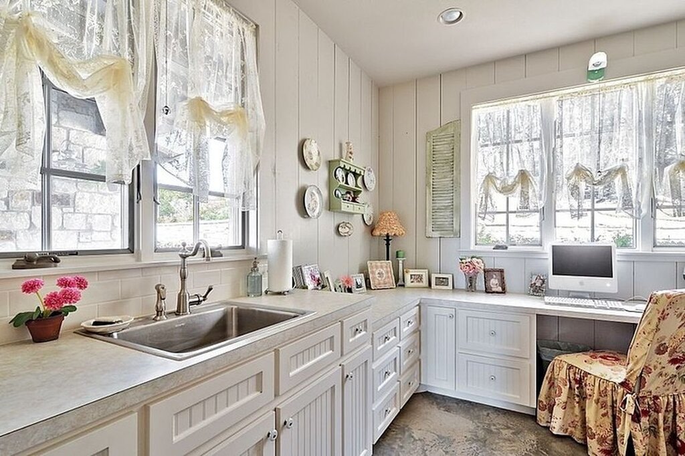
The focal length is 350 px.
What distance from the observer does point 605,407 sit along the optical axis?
201 centimetres

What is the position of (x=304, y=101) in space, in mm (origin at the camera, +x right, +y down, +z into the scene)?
(-264, -865, 2422)

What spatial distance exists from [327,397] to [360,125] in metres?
2.39

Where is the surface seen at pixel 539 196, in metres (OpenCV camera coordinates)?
(1.61, -0.25, 2.88)

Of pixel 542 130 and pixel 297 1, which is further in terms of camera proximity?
pixel 542 130

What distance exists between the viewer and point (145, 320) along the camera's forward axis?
1350mm

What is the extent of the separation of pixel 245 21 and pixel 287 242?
1.23 metres

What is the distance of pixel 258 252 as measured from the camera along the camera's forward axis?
6.52 ft

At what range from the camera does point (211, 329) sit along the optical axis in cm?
156

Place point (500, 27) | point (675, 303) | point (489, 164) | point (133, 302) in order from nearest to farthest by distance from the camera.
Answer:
point (133, 302) → point (675, 303) → point (500, 27) → point (489, 164)

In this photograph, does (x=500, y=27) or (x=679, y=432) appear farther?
(x=500, y=27)

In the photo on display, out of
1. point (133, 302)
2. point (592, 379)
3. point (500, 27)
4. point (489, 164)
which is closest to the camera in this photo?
point (133, 302)

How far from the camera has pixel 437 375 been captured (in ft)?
8.98

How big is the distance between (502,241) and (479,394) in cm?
126

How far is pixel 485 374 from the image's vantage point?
2.57 m

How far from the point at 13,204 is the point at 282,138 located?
1371mm

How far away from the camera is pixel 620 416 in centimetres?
195

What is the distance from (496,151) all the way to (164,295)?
2800 mm

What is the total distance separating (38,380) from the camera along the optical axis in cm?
79

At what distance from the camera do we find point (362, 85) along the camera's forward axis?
3240 mm

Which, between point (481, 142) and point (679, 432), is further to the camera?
point (481, 142)

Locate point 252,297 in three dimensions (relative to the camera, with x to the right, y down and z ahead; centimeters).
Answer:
(-47, 36, 185)

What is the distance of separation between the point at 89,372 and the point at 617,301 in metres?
3.14
